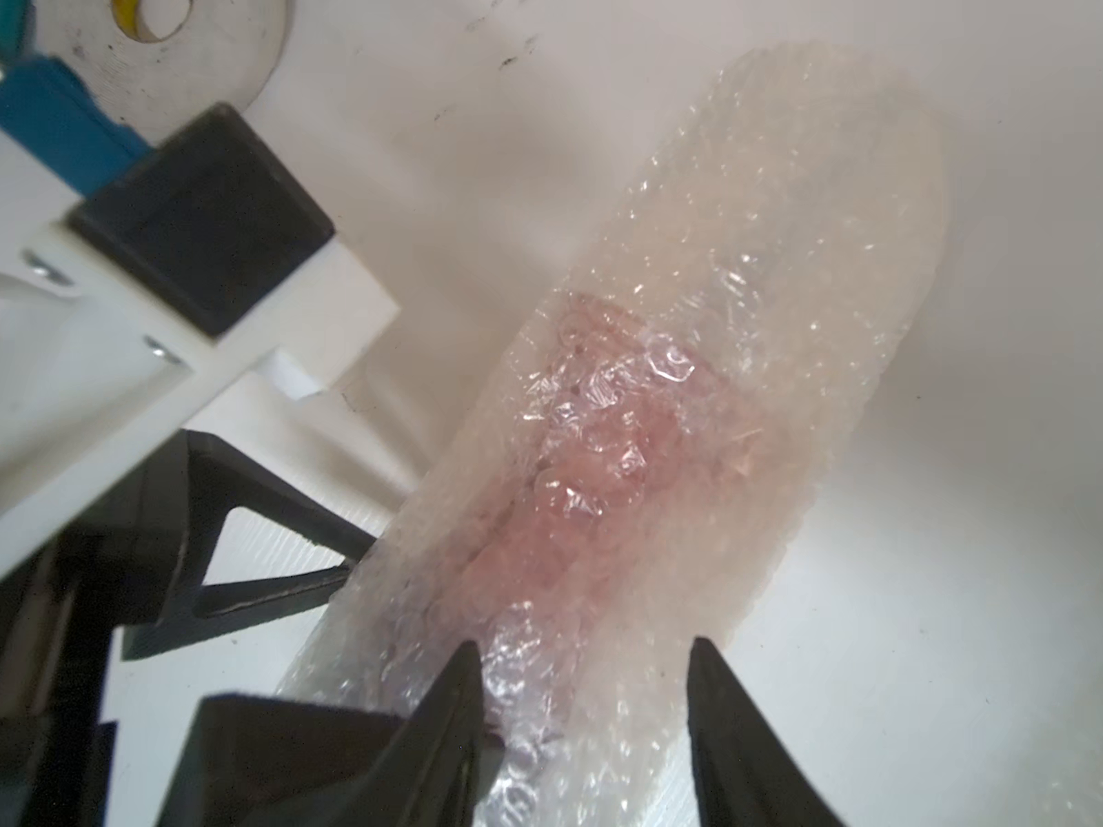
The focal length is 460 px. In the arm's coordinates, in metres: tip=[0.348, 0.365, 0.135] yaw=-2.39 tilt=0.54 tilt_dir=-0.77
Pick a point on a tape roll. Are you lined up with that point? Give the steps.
Tape roll: pixel (155, 81)
Going straight down, the gripper lands at: (584, 545)
Gap right in the picture: about -0.217 m
Gap up in the picture: about 0.213 m
Picture right, in the arm's axes = (cos(yaw), sin(yaw)) = (cos(-2.39), sin(-2.39)) = (-0.731, -0.683)
Picture up, in the arm's axes = (-sin(yaw), cos(yaw)) = (0.683, -0.731)
Move = gap right * picture right + gap up * picture up = -0.217 * (-0.731, -0.683) + 0.213 * (0.683, -0.731) = (0.304, -0.007) m
Goal = tip + move = (0.348, 0.365) + (0.304, -0.007) = (0.652, 0.358) m
Distance to move = sqrt(0.304^2 + (-0.007)^2) = 0.304 m
Lined up (within 0.02 m)? 0.304 >= 0.02, so no
